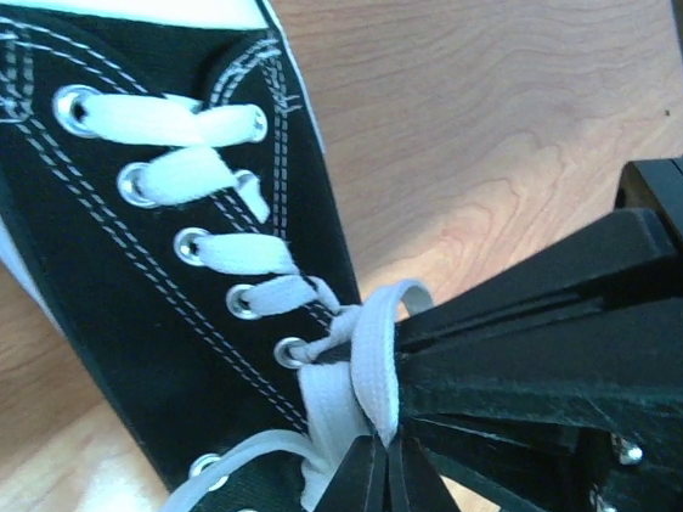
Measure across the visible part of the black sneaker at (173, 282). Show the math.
Real span ≈ 7.9 cm
Opposite edges: (51, 313), (343, 240)
Span in pixels = √((343 - 51)² + (313 - 240)²) = 301 px
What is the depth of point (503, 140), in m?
0.257
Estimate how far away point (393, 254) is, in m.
0.200
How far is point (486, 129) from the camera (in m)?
0.247
